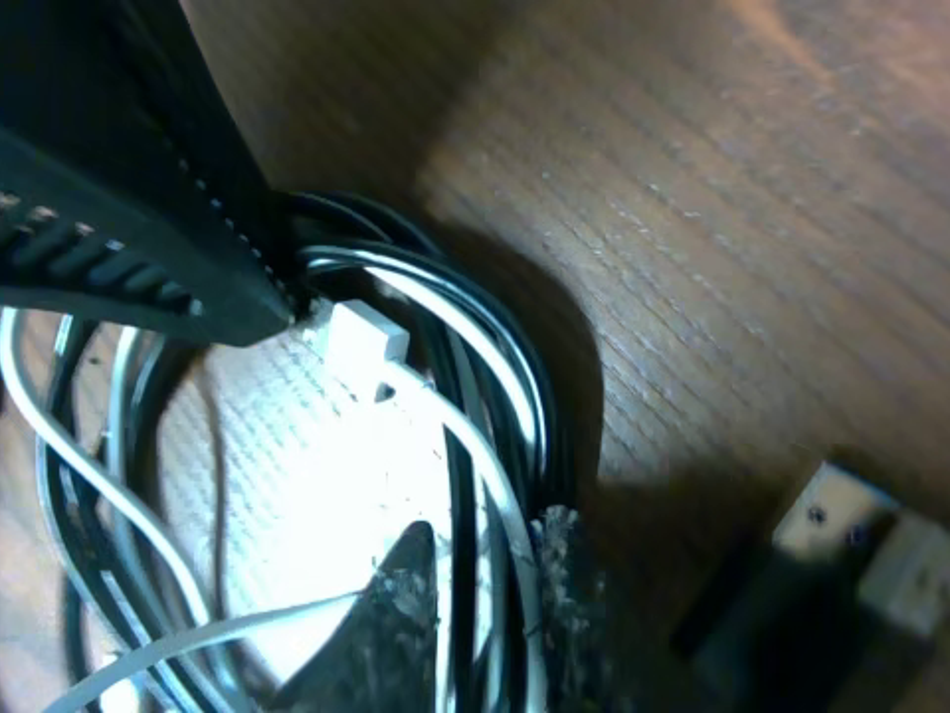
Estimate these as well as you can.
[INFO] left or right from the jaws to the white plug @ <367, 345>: Left
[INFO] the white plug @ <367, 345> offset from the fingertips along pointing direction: 2.4 cm
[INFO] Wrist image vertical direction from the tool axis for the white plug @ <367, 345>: Up
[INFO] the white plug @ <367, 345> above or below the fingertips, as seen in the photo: Above
